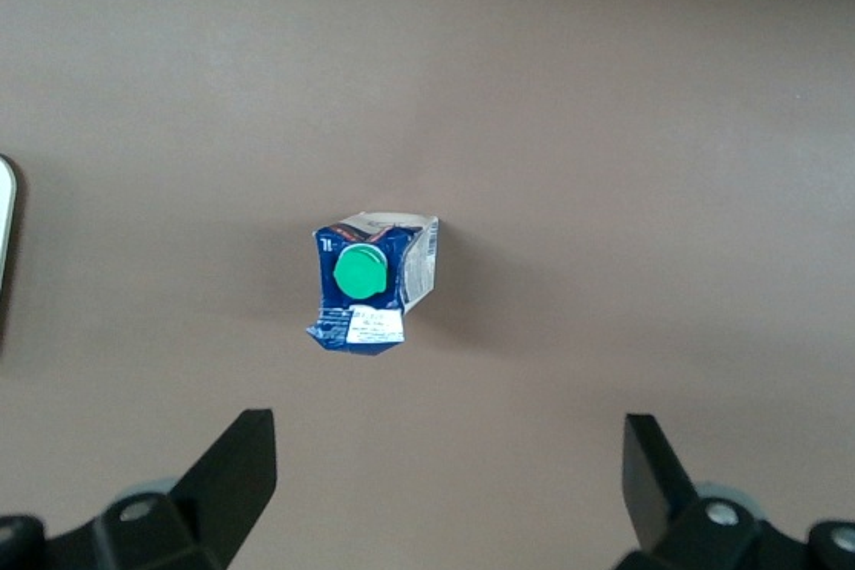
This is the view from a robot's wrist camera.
required lateral move for the milk at (370, 279)	left
